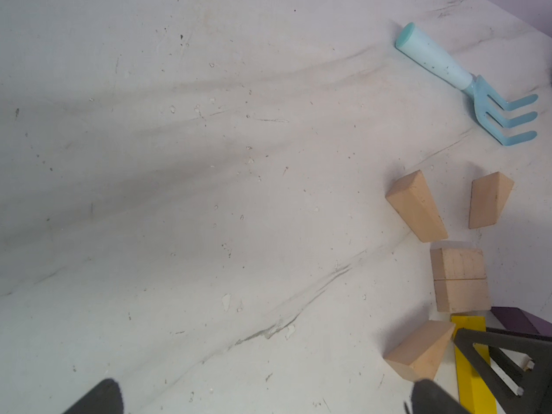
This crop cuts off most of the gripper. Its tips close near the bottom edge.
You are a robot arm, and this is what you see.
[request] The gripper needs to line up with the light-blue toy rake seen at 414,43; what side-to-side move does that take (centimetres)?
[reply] Close to 16.0 centimetres to the right.
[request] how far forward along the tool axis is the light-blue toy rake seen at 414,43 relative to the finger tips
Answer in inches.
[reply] 12.3 inches along the approach axis.
